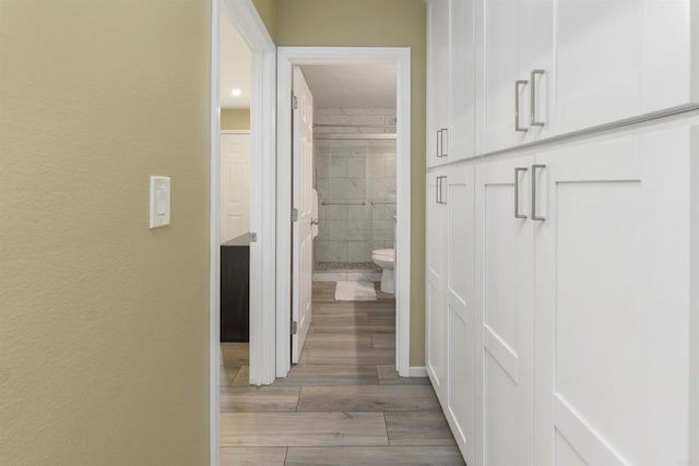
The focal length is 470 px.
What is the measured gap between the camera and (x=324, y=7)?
2844 mm

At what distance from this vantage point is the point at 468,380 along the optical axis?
6.02ft

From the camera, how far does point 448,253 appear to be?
222 cm

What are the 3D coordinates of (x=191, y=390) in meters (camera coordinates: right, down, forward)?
(-0.48, 0.48, 1.44)

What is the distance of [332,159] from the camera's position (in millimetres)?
6469

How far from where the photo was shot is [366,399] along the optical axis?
2.58m

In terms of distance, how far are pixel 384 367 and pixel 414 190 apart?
116cm

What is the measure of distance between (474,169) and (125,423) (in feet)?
4.49

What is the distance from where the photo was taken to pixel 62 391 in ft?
2.66

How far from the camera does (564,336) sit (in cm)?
105

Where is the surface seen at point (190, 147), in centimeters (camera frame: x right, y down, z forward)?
(-47, -25, 139)

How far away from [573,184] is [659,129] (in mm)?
273

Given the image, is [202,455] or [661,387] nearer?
[661,387]

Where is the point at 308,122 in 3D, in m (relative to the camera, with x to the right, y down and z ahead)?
(-0.31, -0.84, 3.60)

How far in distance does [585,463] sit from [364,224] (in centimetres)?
564

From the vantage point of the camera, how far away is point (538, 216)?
1.15m

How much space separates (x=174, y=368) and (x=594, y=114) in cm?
119

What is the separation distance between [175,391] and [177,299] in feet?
0.83

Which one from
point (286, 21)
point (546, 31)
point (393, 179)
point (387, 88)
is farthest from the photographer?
point (393, 179)

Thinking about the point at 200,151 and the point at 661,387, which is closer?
the point at 661,387

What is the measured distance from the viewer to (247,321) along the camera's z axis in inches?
140

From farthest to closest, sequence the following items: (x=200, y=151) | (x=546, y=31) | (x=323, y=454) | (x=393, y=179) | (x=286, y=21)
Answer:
(x=393, y=179)
(x=286, y=21)
(x=323, y=454)
(x=200, y=151)
(x=546, y=31)
